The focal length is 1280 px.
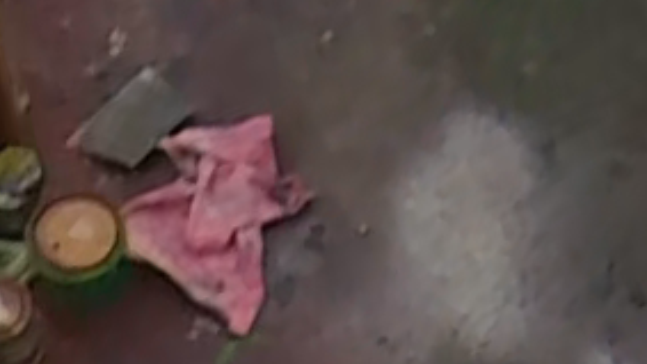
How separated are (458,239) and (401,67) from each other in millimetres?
265

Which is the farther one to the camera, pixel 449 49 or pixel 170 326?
pixel 449 49

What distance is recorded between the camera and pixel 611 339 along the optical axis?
1.499m

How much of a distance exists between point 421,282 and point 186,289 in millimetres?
277

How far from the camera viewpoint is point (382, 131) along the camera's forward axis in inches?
63.93

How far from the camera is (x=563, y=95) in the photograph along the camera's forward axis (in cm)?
169.2

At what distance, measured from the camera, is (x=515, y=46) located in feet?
5.699

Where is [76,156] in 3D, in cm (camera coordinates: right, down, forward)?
(-30.1, -3.1, 154.6)

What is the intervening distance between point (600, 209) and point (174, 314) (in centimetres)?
54.1

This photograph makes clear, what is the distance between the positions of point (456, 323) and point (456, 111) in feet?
1.013

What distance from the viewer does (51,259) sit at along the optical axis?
1.346 meters

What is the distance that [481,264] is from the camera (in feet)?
5.034

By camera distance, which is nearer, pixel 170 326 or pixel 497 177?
pixel 170 326

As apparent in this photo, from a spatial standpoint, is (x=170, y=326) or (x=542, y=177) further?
(x=542, y=177)

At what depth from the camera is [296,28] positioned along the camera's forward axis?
163.6 cm

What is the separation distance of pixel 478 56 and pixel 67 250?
66.1 cm

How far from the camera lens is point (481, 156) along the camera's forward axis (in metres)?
1.625

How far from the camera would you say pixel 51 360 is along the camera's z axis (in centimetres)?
140.7

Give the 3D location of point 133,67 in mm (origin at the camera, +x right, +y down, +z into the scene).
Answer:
(-243, -147, 1634)

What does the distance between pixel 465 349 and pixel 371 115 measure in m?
0.329

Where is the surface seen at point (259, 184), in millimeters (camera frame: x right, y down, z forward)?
(-77, 3, 1536)
